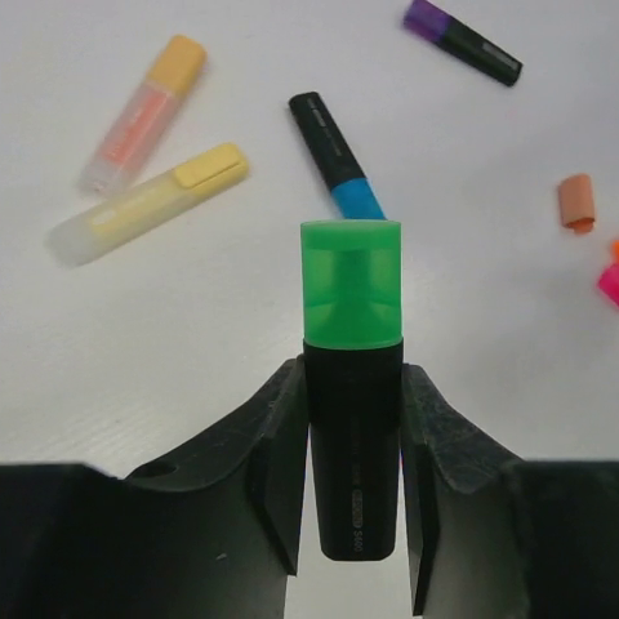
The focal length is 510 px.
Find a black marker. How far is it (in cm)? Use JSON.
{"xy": [437, 26], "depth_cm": 39.1}
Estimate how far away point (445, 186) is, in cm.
37.0
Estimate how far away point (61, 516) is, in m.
0.034
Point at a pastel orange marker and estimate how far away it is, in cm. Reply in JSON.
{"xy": [147, 115], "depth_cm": 30.0}
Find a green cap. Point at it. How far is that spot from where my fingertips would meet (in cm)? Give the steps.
Where the fingertips would meet: pixel (356, 371), depth: about 14.9 cm
Green cap: pixel (351, 258), depth: about 12.5 cm
Forward = object depth - fingertip depth = 12.5 - 14.9 = -2.4 cm
Right of the fingertips: about 0.0 cm
Down from the fingertips: about -3.1 cm
Straight-line distance = sqrt(forward^2 + right^2 + down^2) = sqrt((-2.4)^2 + 0.0^2 + (-3.1)^2) = 3.9 cm
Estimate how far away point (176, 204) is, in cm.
29.6
